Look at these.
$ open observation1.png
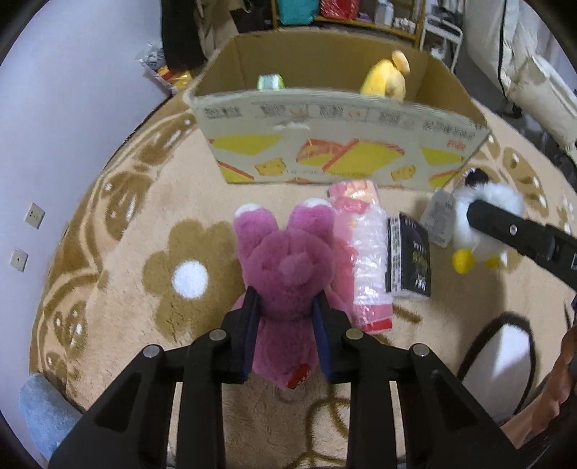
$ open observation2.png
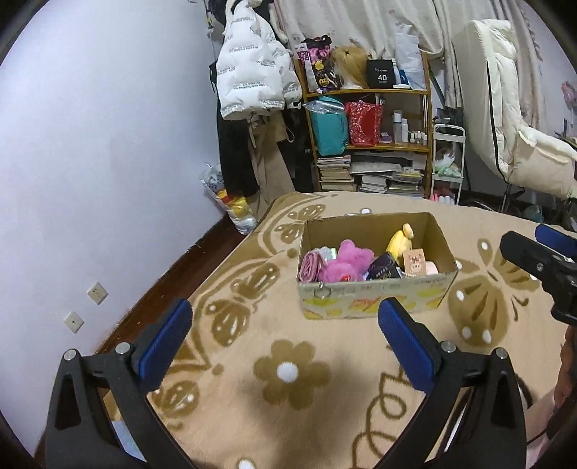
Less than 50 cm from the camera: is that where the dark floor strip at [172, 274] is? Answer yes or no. No.
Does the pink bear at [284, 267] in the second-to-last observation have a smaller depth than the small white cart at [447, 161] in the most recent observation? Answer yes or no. Yes.
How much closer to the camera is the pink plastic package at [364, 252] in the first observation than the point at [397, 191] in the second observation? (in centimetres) 104.3 cm.
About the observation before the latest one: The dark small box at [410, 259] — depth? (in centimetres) 15.0 cm.
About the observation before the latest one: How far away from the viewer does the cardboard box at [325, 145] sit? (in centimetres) 16.2 cm.
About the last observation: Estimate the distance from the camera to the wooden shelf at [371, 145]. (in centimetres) 109.5 cm.
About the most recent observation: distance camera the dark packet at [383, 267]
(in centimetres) 32.9 cm.
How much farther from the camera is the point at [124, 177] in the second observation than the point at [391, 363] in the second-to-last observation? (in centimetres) 77.4 cm.
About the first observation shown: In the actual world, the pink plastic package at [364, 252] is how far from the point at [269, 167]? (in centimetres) 11.1 cm.
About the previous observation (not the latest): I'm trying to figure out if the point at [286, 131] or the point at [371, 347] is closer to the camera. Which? The point at [371, 347].
